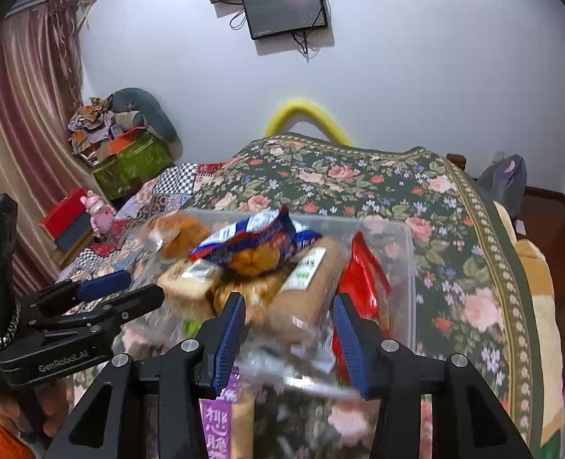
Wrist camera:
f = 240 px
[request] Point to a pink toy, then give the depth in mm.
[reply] [99, 213], 817 mm
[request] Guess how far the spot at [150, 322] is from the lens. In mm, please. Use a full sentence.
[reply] The camera depth at the spot at [150, 322] is 255 mm.
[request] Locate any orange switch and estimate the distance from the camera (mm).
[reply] I can't find the orange switch in this picture.
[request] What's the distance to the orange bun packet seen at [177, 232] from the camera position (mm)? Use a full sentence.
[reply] The depth of the orange bun packet seen at [177, 232] is 213 mm.
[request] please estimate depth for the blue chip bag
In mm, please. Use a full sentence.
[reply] In camera coordinates, the blue chip bag has a depth of 177 mm.
